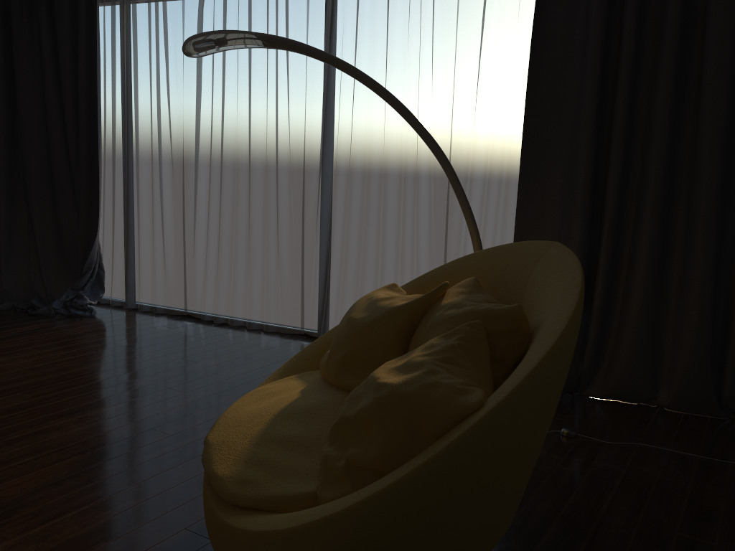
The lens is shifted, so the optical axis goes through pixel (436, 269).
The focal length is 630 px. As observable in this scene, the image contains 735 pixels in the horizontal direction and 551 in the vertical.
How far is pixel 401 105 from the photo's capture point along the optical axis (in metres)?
2.80

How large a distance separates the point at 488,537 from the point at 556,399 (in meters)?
0.39

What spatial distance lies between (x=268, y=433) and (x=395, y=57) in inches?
113

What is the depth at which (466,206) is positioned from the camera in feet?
9.52

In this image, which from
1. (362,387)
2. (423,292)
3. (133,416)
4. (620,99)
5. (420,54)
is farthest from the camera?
(420,54)

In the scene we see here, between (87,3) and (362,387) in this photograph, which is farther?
(87,3)

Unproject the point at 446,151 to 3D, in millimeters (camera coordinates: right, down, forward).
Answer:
(64, -752, 4016)

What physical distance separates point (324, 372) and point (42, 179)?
4.27 metres

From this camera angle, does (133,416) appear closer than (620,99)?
Yes

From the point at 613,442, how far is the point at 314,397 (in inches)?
62.2

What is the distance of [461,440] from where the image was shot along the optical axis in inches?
52.9

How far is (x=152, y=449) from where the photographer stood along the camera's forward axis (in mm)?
2676

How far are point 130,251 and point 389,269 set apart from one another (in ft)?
7.74

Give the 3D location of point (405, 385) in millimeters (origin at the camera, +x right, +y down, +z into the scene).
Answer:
(-79, 288, 1563)

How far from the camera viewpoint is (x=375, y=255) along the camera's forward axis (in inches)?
171

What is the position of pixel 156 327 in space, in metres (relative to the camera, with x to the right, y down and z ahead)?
(-2.09, 0.43, 4.70)

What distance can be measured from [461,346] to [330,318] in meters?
2.87

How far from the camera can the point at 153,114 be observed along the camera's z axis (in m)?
4.89

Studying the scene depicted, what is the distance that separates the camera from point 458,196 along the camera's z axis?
290cm

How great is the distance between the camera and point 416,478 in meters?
1.32

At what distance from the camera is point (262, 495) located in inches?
62.1

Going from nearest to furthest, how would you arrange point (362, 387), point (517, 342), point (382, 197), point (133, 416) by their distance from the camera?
point (362, 387), point (517, 342), point (133, 416), point (382, 197)

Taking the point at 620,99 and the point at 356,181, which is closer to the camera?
the point at 620,99
